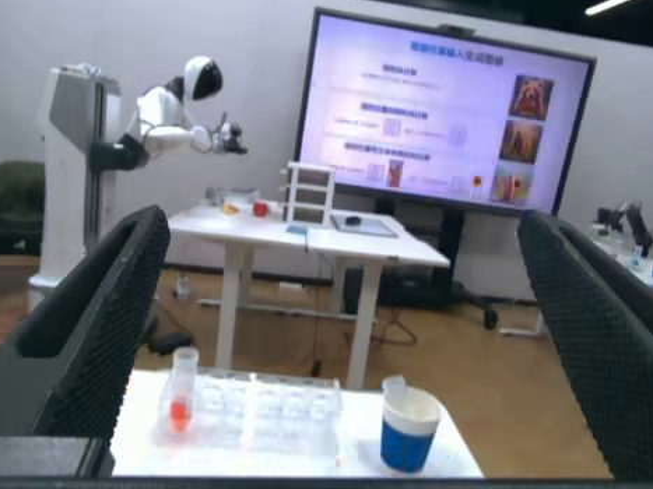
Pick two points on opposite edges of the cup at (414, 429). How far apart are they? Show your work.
True size ~ 6.6 cm
Endpoints: (382, 427), (435, 431)
Size in pixels = sqrt((435 - 382)**2 + (431 - 427)**2) = 53 px
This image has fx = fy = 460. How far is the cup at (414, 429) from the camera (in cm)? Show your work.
Distance from the camera = focal length * true size / size in pixels = 460 * 6.6 / 53 = 57.3 cm
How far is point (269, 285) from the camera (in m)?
3.56
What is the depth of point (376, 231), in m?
2.31
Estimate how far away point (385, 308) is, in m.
3.37
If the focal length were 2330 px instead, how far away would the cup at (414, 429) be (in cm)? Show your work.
Distance from the camera = focal length * true size / size in pixels = 2330 * 6.6 / 53 = 290.2 cm
